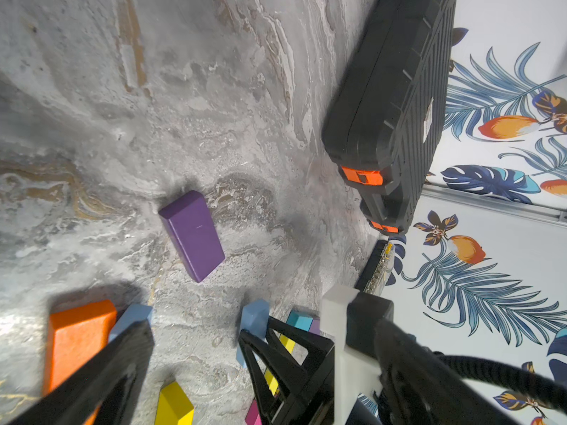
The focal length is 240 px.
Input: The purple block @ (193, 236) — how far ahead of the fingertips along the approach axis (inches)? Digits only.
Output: 3.0
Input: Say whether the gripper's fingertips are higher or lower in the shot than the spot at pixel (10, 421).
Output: higher
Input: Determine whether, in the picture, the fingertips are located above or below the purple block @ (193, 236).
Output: below
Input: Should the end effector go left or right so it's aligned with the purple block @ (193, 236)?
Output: left
